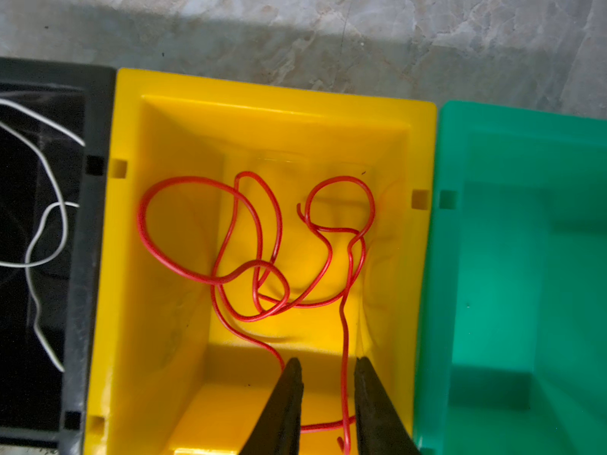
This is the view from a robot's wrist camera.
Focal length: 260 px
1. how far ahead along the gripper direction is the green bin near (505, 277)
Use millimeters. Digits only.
76
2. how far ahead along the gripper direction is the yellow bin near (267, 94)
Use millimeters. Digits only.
44
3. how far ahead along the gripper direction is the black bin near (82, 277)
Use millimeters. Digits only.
15
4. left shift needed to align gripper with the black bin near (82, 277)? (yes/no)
Yes
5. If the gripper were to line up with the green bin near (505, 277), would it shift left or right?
right
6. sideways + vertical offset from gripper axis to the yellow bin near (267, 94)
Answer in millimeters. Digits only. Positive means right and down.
[-20, -85]
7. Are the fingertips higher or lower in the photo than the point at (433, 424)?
Higher
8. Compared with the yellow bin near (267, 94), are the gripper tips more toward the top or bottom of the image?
Bottom
